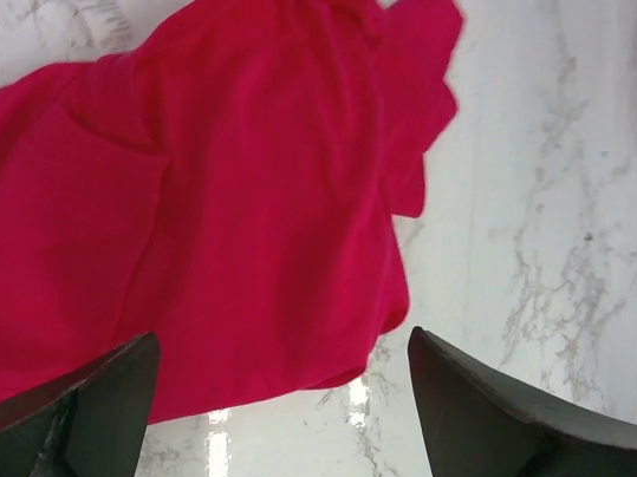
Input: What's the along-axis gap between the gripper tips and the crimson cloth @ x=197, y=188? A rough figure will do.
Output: Around 12 cm
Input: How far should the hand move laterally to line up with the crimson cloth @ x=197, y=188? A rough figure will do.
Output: 5 cm left
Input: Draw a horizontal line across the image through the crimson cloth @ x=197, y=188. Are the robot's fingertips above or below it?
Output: Below
